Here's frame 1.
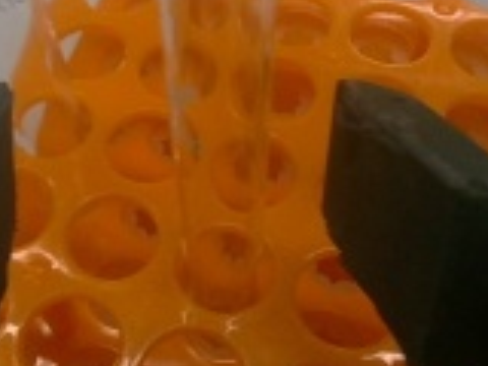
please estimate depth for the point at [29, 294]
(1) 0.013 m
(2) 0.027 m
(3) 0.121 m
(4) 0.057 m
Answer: 3
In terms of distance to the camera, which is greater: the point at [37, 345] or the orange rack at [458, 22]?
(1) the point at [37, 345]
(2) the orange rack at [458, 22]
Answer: 2
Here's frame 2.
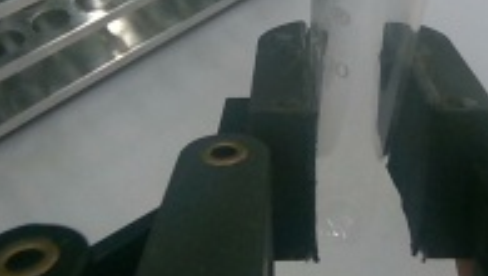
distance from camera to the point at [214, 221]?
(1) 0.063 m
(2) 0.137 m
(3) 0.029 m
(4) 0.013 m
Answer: 1
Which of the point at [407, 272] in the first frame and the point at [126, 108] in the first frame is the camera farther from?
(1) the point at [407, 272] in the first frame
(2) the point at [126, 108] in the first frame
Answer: 2
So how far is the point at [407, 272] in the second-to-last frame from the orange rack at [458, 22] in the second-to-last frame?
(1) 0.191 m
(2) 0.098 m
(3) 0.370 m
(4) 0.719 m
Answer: 2
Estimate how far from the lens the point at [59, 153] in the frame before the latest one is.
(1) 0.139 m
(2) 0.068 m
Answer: 1
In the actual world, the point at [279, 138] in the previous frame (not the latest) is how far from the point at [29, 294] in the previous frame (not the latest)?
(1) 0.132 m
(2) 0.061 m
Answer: 2
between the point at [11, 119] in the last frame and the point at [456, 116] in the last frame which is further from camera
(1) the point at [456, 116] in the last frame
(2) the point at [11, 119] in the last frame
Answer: 2
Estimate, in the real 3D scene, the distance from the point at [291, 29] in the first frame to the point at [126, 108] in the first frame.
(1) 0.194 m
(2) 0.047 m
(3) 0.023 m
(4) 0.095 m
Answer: 2
